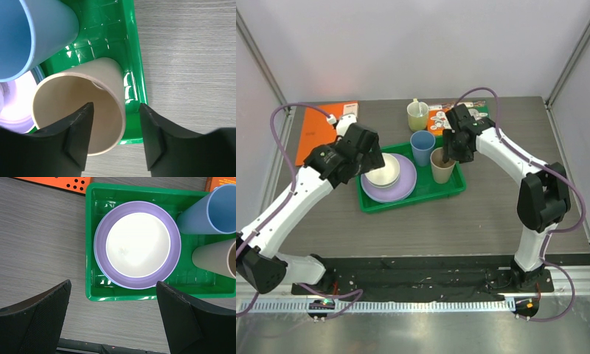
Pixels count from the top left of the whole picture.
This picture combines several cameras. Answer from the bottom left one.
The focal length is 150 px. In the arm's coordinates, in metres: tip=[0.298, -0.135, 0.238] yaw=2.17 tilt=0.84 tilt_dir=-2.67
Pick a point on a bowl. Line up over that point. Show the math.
Bowl: pixel (138, 245)
Going straight down, the gripper lands at: (105, 270)
Offset right in the image ≈ 0.082 m
Offset up in the image ≈ 0.059 m
Image right, in the arm's axes = (cos(yaw), sin(yaw)) = (cos(2.17), sin(2.17)) = (-0.564, 0.826)
Image up, in the arm's axes = (-sin(yaw), cos(yaw)) = (-0.826, -0.564)
Move = offset right × image right + offset up × image up = 0.082 × (-0.564, 0.826) + 0.059 × (-0.826, -0.564) = (-0.095, 0.034) m
Target = tip + move = (0.298, -0.135) + (-0.095, 0.034) = (0.203, -0.101) m
Distance to move = √((-0.095)² + 0.034²) = 0.101 m
Lined up before moving (within 0.02 m)? 0.101 ≥ 0.02, so no
